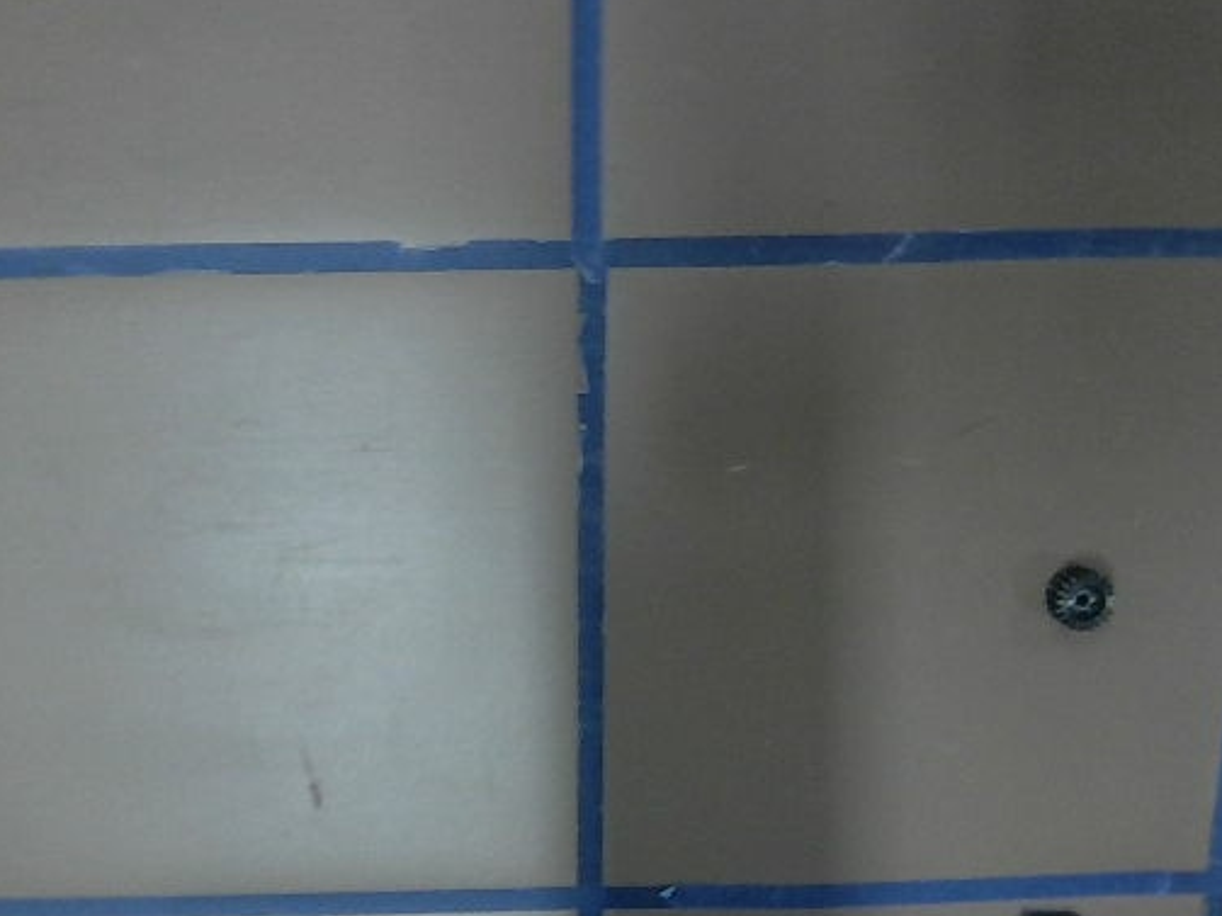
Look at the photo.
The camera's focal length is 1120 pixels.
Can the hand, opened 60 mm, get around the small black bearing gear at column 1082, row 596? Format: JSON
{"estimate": true}

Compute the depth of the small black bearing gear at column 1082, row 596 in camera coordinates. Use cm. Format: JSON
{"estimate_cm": 38.5}

